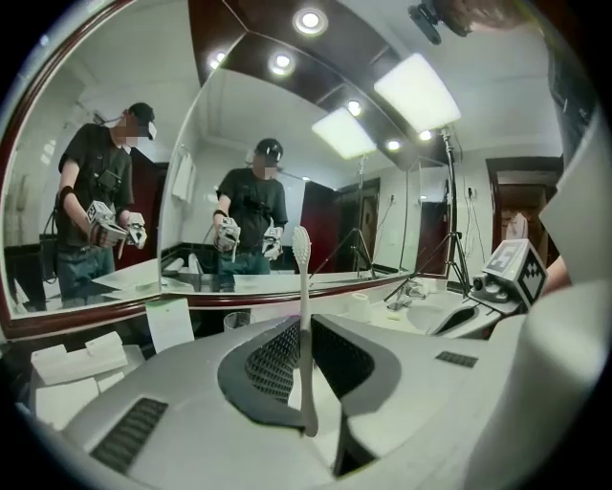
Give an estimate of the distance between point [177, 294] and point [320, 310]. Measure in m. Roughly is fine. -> Approximately 0.45 m
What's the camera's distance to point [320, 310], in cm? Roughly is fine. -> Approximately 50 cm
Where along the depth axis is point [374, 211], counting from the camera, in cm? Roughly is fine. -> Approximately 171 cm
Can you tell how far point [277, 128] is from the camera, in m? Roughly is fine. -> Approximately 1.29 m
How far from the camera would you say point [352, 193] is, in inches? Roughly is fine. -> Approximately 84 in
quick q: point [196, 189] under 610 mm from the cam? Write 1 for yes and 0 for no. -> 0
